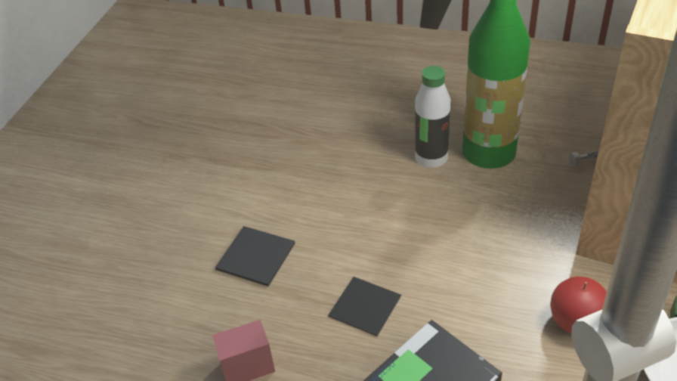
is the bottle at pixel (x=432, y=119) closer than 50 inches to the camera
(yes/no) yes
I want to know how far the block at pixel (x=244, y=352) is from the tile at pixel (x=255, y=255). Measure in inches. 7.2 inches
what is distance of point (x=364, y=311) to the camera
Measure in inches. 36.1 inches
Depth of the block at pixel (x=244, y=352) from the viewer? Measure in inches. 32.5 inches
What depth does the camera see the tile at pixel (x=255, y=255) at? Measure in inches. 38.8 inches
